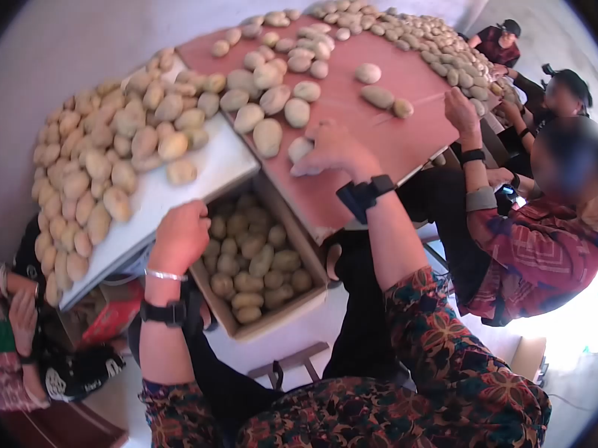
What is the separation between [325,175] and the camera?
415 mm

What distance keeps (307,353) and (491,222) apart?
0.67 meters

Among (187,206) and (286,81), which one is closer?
(187,206)

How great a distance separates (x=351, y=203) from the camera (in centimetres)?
35.0

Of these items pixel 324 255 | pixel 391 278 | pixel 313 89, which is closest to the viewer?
pixel 391 278

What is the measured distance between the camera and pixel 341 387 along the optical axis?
25.6cm

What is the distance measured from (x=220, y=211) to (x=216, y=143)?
0.31m

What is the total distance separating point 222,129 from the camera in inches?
17.27

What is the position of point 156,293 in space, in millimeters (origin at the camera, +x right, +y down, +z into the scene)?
(-170, 83, 226)

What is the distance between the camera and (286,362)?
0.67m

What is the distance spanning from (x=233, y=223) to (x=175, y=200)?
29.7cm

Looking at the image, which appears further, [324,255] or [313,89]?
[324,255]

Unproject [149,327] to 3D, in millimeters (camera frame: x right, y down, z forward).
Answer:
(-179, 124, 211)

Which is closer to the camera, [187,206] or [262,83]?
[187,206]

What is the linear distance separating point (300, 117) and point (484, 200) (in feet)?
1.39

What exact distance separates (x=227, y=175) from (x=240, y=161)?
1.48 inches

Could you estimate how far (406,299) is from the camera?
0.26m

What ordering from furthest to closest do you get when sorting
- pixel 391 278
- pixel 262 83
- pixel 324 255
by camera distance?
pixel 324 255, pixel 262 83, pixel 391 278

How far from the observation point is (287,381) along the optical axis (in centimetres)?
59.0

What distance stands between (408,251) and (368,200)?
88 millimetres

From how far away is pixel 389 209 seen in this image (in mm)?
288

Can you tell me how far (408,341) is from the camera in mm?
234

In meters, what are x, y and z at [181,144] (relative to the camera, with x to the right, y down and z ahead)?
(-0.215, -0.148, 0.366)
